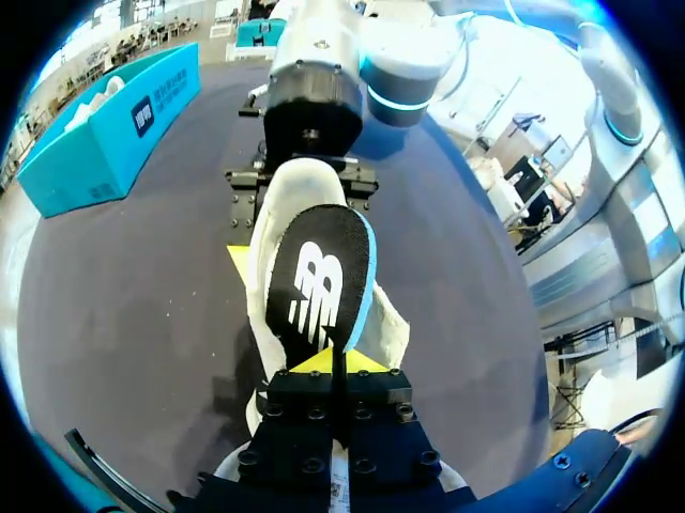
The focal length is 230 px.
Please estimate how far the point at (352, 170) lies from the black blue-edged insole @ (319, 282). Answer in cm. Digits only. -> 11.0
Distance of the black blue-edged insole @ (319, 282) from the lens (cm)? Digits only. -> 11.7
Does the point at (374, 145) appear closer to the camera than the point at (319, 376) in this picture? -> No.
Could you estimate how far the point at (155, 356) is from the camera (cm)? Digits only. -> 14.5
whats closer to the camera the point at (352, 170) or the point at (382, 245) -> point at (352, 170)
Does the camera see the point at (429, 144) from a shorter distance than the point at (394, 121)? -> No.
